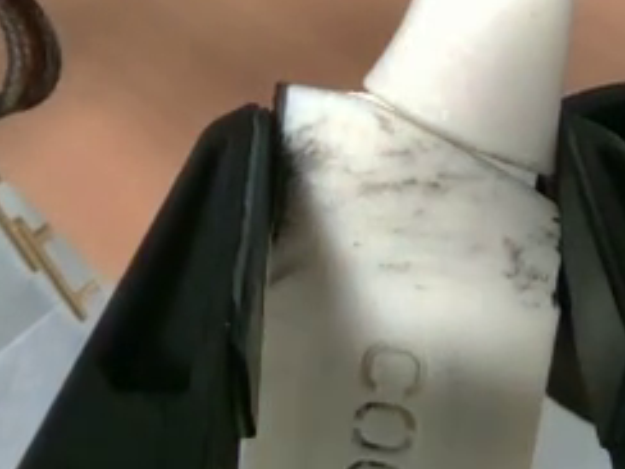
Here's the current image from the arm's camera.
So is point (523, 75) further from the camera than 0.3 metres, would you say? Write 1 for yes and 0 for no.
0

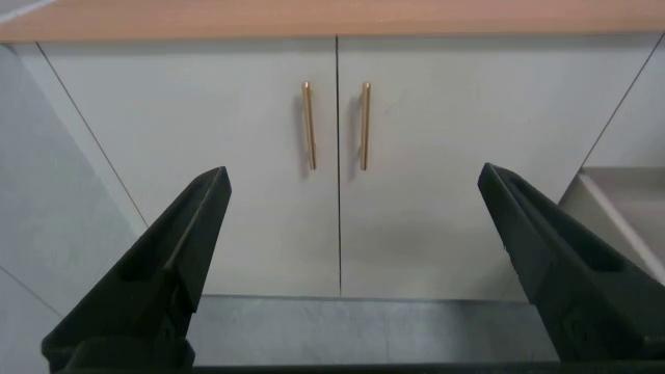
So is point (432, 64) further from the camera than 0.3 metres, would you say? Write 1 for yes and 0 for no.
1

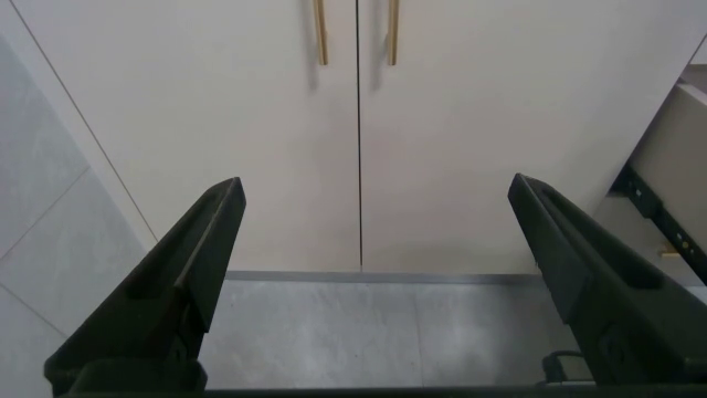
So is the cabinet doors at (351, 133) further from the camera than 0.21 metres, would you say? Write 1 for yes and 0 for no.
1

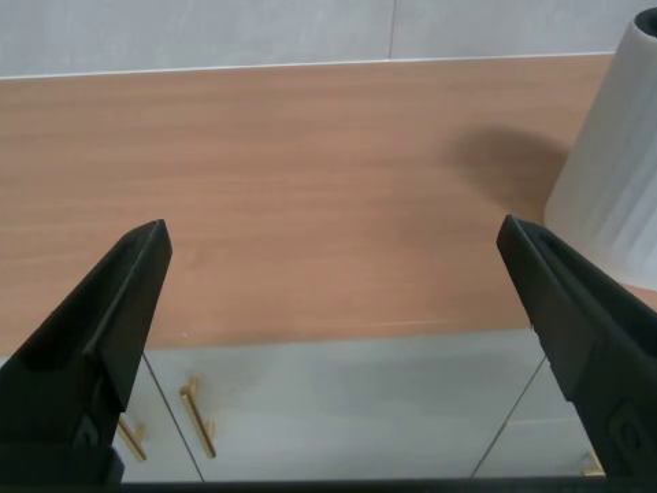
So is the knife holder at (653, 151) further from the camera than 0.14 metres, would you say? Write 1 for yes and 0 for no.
1

